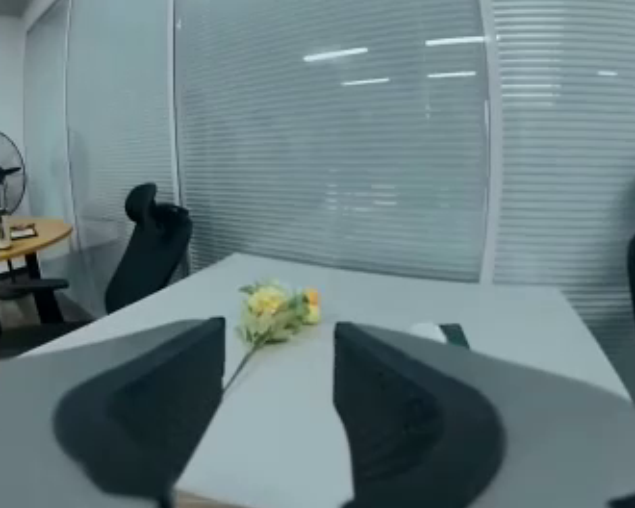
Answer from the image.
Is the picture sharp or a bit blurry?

It is a bit soft and blurry, with little fine detail.

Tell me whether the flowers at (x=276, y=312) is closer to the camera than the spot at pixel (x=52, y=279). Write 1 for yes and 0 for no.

1

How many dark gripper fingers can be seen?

Two

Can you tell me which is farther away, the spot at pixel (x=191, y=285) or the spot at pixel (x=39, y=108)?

the spot at pixel (x=39, y=108)

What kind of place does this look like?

It looks like an office or meeting room with glass walls and blinds.

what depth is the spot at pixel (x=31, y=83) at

142.2 cm

